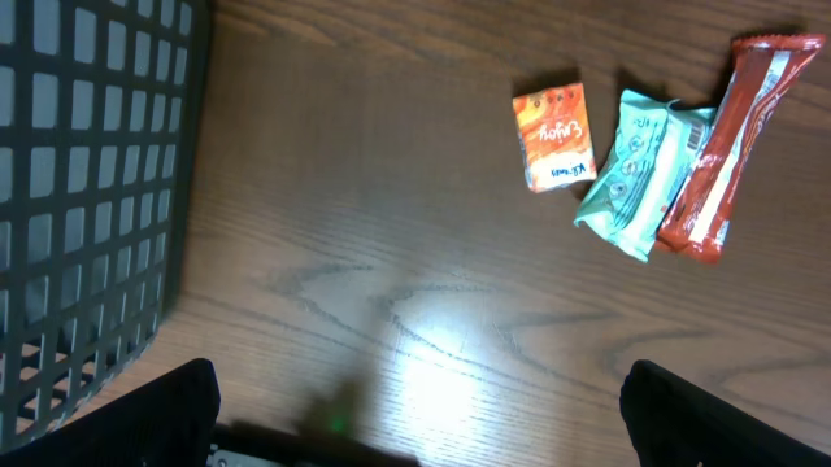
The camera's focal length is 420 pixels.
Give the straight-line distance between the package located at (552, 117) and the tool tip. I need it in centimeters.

27.0 centimeters.

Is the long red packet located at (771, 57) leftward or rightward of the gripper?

Right.

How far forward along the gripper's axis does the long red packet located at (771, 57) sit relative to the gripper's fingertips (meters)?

0.255 meters.

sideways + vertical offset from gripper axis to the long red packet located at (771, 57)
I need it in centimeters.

Right 25.4 centimeters, up 5.4 centimeters.

